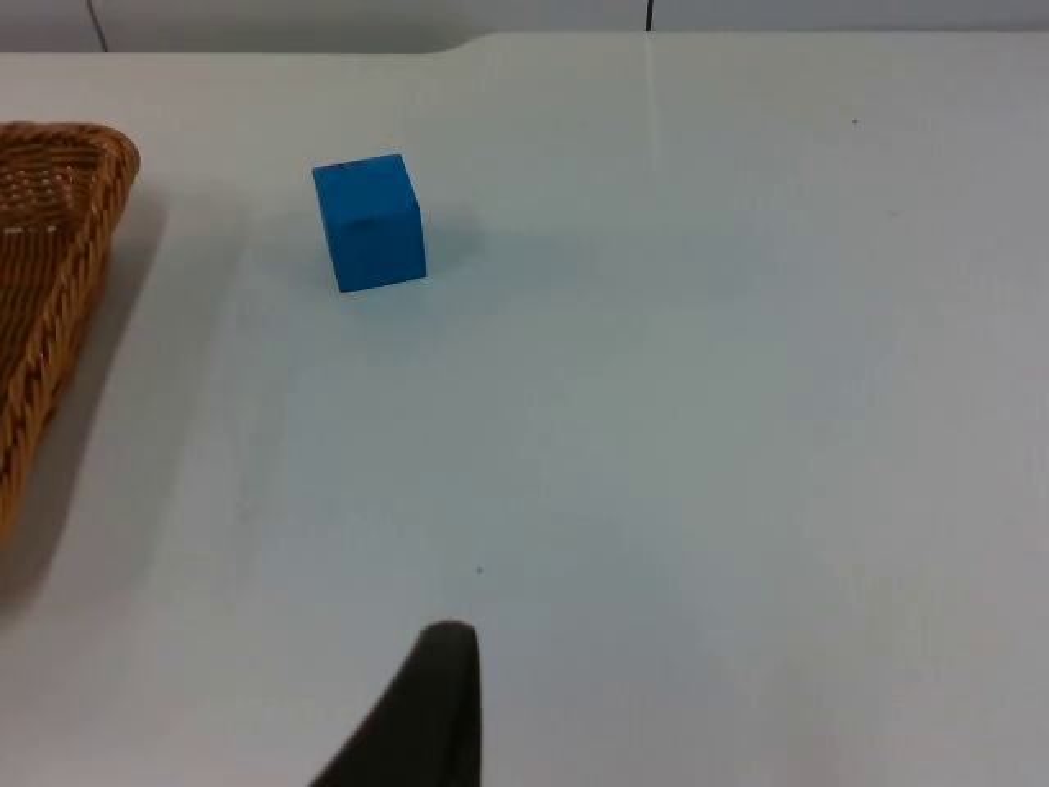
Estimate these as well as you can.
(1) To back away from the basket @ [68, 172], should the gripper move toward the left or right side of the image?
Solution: right
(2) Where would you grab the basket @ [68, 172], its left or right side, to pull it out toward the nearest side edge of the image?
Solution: left
